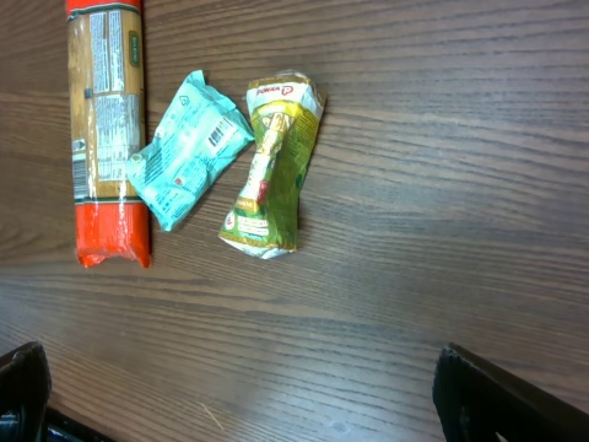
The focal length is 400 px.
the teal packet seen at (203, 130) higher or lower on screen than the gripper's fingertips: Higher.
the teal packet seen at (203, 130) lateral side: Left.
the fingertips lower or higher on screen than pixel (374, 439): Higher.
